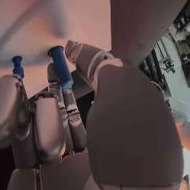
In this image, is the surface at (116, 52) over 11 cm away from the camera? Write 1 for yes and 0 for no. 1
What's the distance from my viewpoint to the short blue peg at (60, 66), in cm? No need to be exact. 12 cm.
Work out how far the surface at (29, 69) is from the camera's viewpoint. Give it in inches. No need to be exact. 5 in.
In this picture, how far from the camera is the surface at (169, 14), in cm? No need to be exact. 17 cm.
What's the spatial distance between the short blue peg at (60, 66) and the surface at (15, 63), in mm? 55 mm.
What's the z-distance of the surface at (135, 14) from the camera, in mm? 141 mm.
